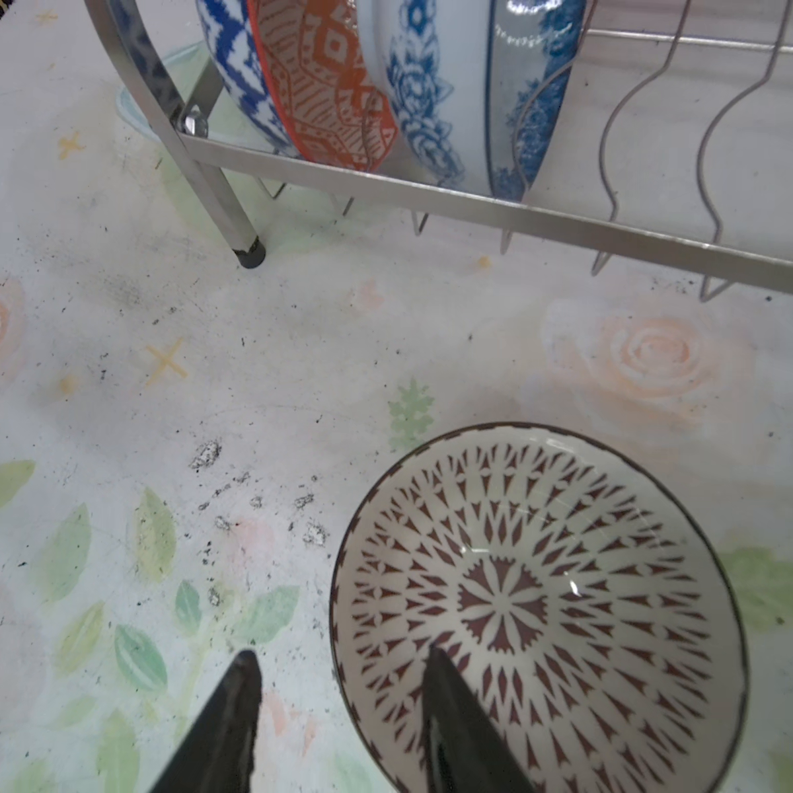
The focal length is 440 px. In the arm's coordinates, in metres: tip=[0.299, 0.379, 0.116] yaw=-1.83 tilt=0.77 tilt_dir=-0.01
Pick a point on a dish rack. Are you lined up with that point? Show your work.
Dish rack: pixel (679, 240)
Where the gripper would land if it went straight down: (377, 626)
Gap right in the picture ≈ 0.093 m
Gap up in the picture ≈ 0.100 m
Picture right, in the arm's axes = (cos(yaw), sin(yaw)) = (cos(-1.83), sin(-1.83)) = (-0.256, -0.967)
Picture up, in the arm's axes = (-sin(yaw), cos(yaw)) = (0.967, -0.256)
Move = gap right × picture right + gap up × picture up = 0.093 × (-0.256, -0.967) + 0.100 × (0.967, -0.256) = (0.073, -0.116) m
Goal = tip + move = (0.299, 0.379) + (0.073, -0.116) = (0.372, 0.263) m
Distance to move = √(0.073² + (-0.116)²) = 0.137 m
Lined up (within 0.02 m)? 0.137 ≥ 0.02, so no
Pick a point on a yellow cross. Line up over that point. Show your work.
Yellow cross: pixel (164, 356)
Where the gripper would land if it went straight down: (377, 626)
Gap right in the picture ≈ -0.124 m
Gap up in the picture ≈ 0.123 m
Picture right, in the arm's axes = (cos(yaw), sin(yaw)) = (cos(-1.83), sin(-1.83)) = (-0.256, -0.967)
Picture up, in the arm's axes = (-sin(yaw), cos(yaw)) = (0.967, -0.256)
Move = gap right × picture right + gap up × picture up = -0.124 × (-0.256, -0.967) + 0.123 × (0.967, -0.256) = (0.151, 0.088) m
Goal = tip + move = (0.299, 0.379) + (0.151, 0.088) = (0.450, 0.467) m
Distance to move = √(0.151² + 0.088²) = 0.175 m
Lined up before moving (within 0.02 m)? 0.175 ≥ 0.02, so no
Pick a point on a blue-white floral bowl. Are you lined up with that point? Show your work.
Blue-white floral bowl: pixel (468, 61)
Where the gripper would land if it went straight down: (377, 626)
Gap right in the picture ≈ 0.038 m
Gap up in the picture ≈ 0.133 m
Picture right, in the arm's axes = (cos(yaw), sin(yaw)) = (cos(-1.83), sin(-1.83)) = (-0.256, -0.967)
Picture up, in the arm's axes = (-sin(yaw), cos(yaw)) = (0.967, -0.256)
Move = gap right × picture right + gap up × picture up = 0.038 × (-0.256, -0.967) + 0.133 × (0.967, -0.256) = (0.119, -0.071) m
Goal = tip + move = (0.299, 0.379) + (0.119, -0.071) = (0.418, 0.308) m
Distance to move = √(0.119² + (-0.071)²) = 0.139 m
Lined up (within 0.02 m)? 0.139 ≥ 0.02, so no
